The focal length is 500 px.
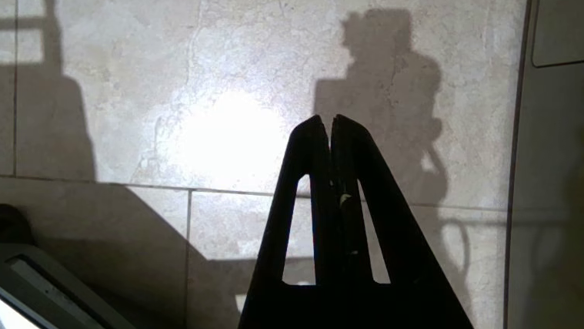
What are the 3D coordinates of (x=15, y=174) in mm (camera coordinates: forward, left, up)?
(551, 309, -11)

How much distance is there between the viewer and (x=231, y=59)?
532 mm

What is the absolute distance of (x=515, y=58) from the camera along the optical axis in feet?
1.743

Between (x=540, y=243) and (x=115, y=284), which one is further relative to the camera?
(x=115, y=284)

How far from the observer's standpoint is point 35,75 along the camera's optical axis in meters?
0.535

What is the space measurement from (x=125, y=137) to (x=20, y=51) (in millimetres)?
146

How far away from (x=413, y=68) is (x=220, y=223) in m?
0.271

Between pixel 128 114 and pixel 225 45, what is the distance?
0.130m

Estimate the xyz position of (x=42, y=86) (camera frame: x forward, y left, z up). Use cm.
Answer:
(53.7, 27.2, 8.5)

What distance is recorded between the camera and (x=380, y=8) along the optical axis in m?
0.524

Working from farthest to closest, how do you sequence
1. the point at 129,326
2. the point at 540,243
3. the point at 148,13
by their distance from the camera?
the point at 148,13
the point at 540,243
the point at 129,326

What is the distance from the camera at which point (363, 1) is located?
0.523m

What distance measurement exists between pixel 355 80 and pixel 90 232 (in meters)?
0.340

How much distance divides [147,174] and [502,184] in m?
0.393

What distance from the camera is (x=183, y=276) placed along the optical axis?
1.861 ft

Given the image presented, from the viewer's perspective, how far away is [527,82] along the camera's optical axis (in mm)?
506

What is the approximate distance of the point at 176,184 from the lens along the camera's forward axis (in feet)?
1.811

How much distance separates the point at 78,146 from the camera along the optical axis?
546 millimetres

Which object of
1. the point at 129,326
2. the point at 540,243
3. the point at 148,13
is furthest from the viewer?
the point at 148,13

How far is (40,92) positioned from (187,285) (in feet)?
0.878

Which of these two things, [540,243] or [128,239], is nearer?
[540,243]

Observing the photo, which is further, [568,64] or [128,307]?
[128,307]

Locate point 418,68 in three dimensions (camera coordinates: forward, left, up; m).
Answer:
(0.533, -0.136, 0.104)
